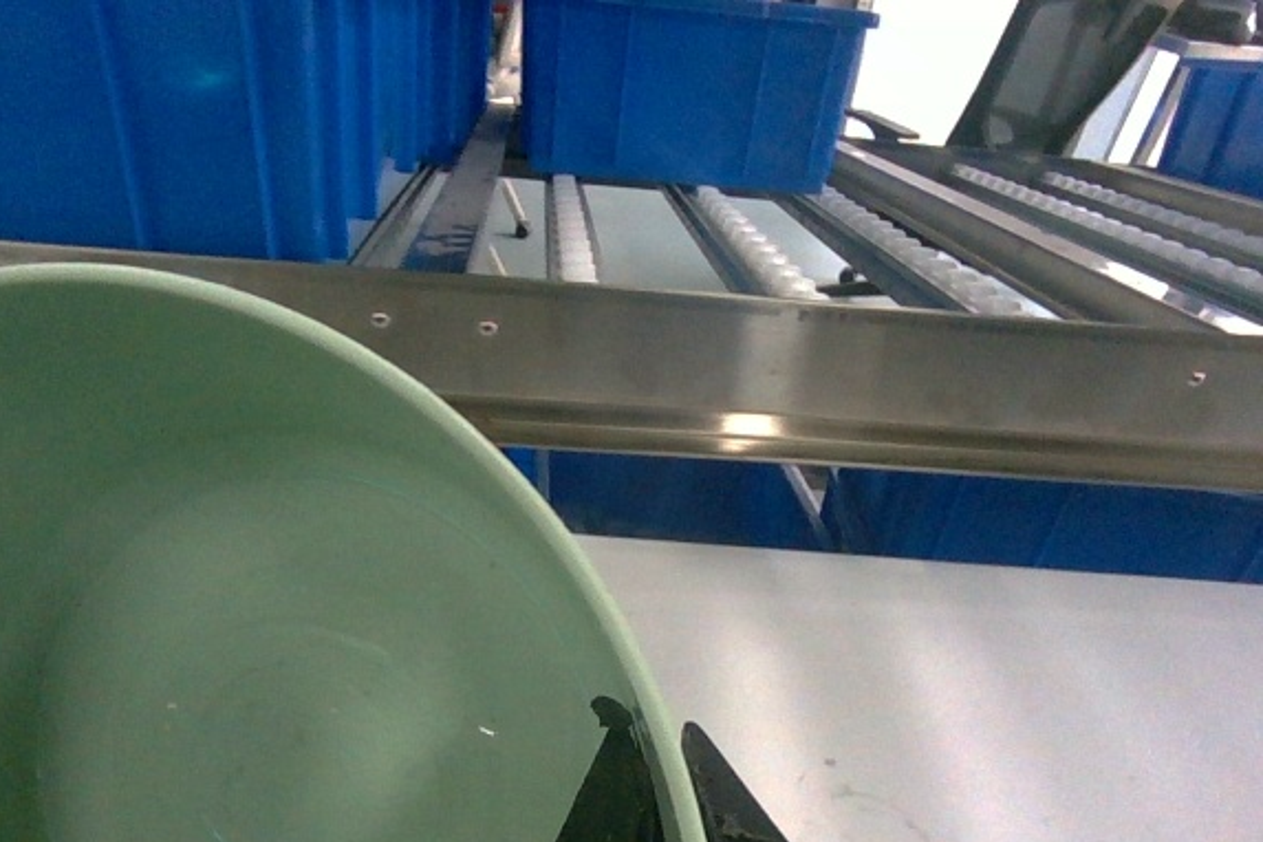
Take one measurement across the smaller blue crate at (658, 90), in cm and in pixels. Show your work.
Real span ≈ 32.1 cm
Endpoints: (526, 84), (848, 99)
Span in pixels = √((848 - 526)² + (99 - 84)²) = 322 px
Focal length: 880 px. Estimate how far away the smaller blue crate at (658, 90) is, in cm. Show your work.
Distance from the camera = focal length × real span / span in pixels = 880 × 32.1 / 322 = 87.7 cm
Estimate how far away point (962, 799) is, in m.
0.47
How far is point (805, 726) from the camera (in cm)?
51.2
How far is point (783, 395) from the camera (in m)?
0.53
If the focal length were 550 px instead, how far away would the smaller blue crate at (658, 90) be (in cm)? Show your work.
Distance from the camera = focal length × real span / span in pixels = 550 × 32.1 / 322 = 54.8 cm
